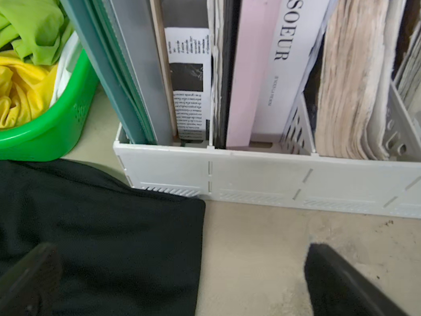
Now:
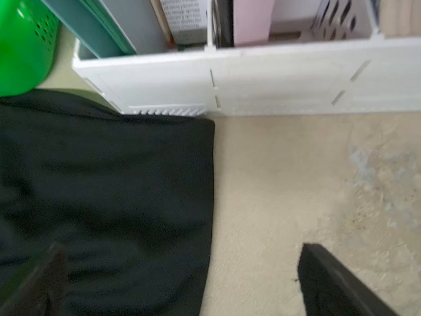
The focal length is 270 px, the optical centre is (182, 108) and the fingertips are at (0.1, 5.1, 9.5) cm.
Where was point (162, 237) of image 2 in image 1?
[152, 299]
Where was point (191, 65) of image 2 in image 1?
[196, 157]
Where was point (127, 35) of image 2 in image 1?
[154, 130]
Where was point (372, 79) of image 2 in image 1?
[317, 183]
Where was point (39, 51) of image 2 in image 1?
[73, 131]
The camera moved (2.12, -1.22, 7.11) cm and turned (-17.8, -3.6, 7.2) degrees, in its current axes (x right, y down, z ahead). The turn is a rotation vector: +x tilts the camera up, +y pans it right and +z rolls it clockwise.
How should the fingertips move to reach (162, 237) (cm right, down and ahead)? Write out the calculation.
Same point in image 1: (152, 299)
Lens distortion: small, but non-square pixels can throw off triangulation
Estimated depth ≈ 19.9 cm
Right of the camera ≈ -1.5 cm
Down from the camera ≈ 8.9 cm
From the fingertips = (right, down, depth) − fingertips = (-1.5, 8.9, 19.9) − (0.1, 5.1, 9.5) = (-1.6, 3.8, 10.4) cm
Would the fingertips close on that exact spot? no
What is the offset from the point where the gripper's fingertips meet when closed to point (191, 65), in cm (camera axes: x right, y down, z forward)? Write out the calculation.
Same point in image 1: (196, 157)
Lens distortion: small
With the camera's turn undone = (196, 157) rotated by (17.8, 3.6, -7.2) degrees = (214, 69)
Shift in x = 214 − 191 = 23 px
Pixels from centre = 214 − 182 = 32 px
Depth = (focal length × move right − pixels from centre × move ahead) ÷ shift = (270 × 2.12 − 32 × 7.11) ÷ 23 = (572.4 − 227.52) ÷ 23 = 344.88 ÷ 23 = 15.0 cm
Right of the camera ≈ 0.5 cm
Down from the camera ≈ -2.2 cm
From the fingertips = (right, down, depth) − fingertips = (0.5, -2.2, 15.0) − (0.1, 5.1, 9.5) = (0.4, -7.3, 5.5) cm
Would the fingertips close on that exact spot? no
